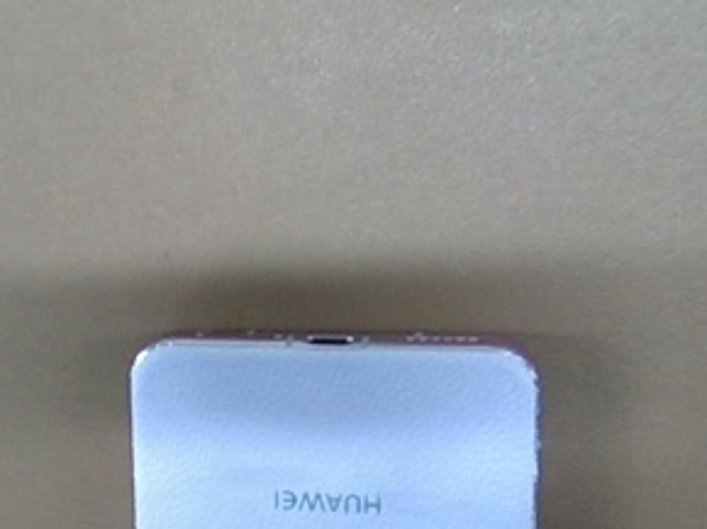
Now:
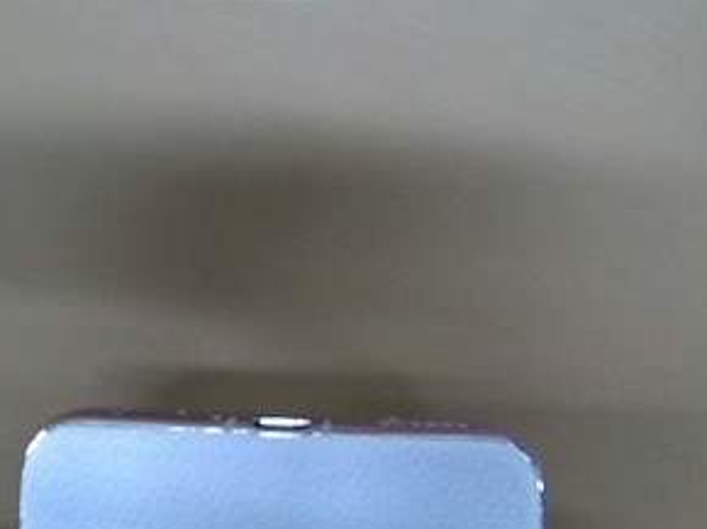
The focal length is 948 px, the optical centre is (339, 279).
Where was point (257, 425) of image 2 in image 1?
moved
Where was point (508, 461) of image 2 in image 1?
moved
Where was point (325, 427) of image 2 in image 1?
moved
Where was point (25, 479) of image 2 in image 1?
moved
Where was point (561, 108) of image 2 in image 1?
out of view
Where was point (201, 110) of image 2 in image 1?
out of view
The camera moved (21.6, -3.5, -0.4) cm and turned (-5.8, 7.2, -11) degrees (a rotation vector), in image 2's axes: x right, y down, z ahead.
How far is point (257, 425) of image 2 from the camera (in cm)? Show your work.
Same point in image 1: it moved, so can't triangulate
Depth ~ 13.1 cm
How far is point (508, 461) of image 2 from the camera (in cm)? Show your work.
Same point in image 1: it moved, so can't triangulate
Depth ~ 12.7 cm
